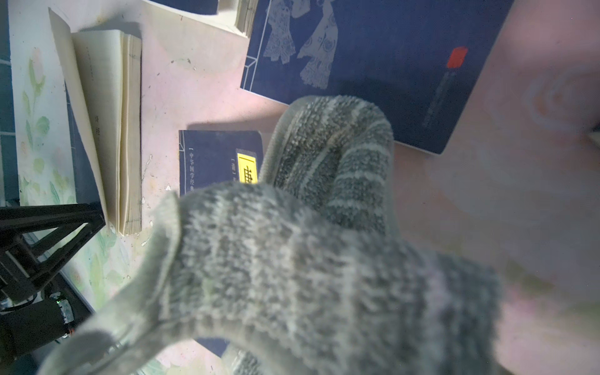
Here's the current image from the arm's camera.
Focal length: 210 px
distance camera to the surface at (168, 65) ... 191 mm
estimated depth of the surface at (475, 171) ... 105 mm
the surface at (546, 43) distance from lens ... 90 mm
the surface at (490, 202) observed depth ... 104 mm
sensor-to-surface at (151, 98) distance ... 207 mm
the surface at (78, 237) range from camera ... 220 mm
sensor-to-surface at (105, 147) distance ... 224 mm
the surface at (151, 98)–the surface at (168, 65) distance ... 38 mm
